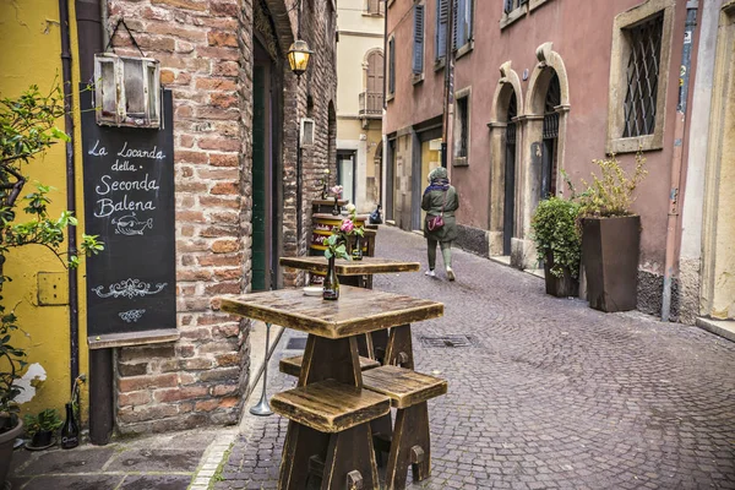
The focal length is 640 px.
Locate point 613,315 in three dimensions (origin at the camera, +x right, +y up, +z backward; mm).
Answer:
(2746, -788, -7109)

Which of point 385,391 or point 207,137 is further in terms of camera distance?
point 207,137

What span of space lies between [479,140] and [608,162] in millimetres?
5603

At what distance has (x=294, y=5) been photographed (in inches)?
275

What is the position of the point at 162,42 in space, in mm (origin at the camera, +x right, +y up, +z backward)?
(-1124, 1110, -3482)

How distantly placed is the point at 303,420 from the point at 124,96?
190cm

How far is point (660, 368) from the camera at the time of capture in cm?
514

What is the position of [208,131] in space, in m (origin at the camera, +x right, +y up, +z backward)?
(-0.90, 0.65, -3.62)

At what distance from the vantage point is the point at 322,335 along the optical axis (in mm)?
2637

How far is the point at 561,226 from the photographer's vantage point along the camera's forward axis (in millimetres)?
7855

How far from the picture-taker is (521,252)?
34.4ft

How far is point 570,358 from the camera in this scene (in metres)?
5.41

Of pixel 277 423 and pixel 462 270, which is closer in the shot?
pixel 277 423

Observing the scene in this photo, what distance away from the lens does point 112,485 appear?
3.04 m

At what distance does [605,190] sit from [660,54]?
65.1 inches

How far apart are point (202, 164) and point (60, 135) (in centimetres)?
114

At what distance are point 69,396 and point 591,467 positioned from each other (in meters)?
2.86

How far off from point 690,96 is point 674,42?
0.67 meters

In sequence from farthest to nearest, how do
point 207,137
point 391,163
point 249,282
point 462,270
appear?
point 391,163 > point 462,270 > point 249,282 > point 207,137

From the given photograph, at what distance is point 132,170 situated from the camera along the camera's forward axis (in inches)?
136

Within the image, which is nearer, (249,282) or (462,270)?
(249,282)

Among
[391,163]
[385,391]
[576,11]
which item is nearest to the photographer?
[385,391]

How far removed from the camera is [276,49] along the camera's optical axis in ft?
23.1
